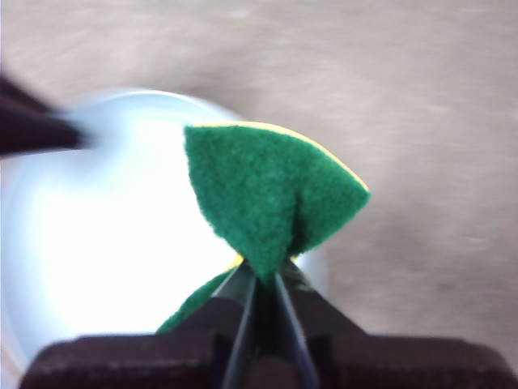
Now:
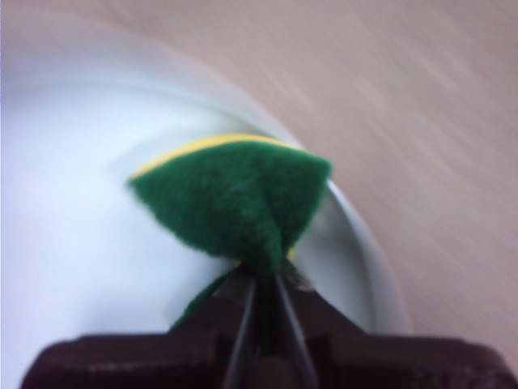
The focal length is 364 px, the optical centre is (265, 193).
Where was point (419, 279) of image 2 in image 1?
out of view
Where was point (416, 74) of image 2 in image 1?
out of view
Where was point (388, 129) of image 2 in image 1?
out of view
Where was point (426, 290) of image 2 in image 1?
out of view
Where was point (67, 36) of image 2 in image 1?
[231, 60]
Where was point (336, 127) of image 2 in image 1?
[473, 135]
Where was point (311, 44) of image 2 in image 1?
[453, 49]
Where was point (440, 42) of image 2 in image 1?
out of view
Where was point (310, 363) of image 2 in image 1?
on the gripper
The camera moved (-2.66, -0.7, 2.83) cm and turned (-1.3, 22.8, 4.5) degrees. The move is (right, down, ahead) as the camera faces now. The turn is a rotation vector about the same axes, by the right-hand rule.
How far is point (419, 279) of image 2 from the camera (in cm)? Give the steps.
In image 1: out of view, so can't triangulate
Estimated depth: about 29.4 cm
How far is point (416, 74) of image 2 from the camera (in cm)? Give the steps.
In image 1: out of view, so can't triangulate
Estimated depth: about 38.8 cm
